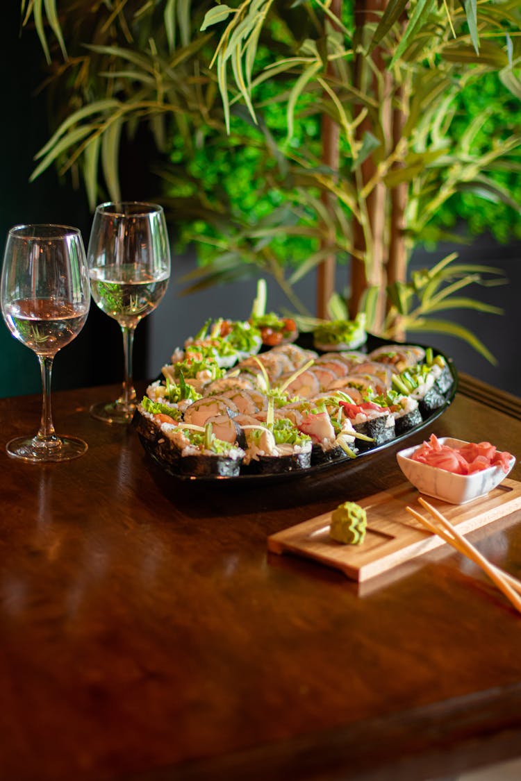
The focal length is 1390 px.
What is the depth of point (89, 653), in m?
0.965
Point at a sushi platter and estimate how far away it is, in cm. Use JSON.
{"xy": [287, 401], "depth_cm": 127.3}
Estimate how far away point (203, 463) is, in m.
1.145
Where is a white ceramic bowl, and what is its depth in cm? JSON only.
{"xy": [447, 479], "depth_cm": 115.3}
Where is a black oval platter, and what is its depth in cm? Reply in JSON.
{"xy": [328, 464], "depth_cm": 118.2}
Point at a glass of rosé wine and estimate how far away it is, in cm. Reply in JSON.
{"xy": [127, 280], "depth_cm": 133.0}
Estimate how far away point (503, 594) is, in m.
1.049
